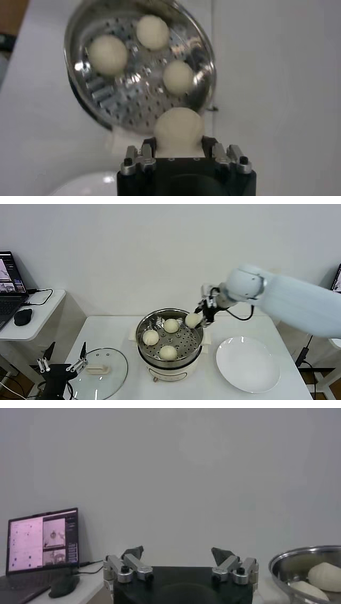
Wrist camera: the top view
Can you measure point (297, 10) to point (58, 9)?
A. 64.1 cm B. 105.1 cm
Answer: A
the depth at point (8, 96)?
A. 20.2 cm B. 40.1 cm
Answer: B
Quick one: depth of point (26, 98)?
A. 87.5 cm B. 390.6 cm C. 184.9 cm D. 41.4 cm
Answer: D
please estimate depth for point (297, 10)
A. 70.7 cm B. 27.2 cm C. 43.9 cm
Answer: C
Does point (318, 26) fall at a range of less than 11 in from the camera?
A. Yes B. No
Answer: B
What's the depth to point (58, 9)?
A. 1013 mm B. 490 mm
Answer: B
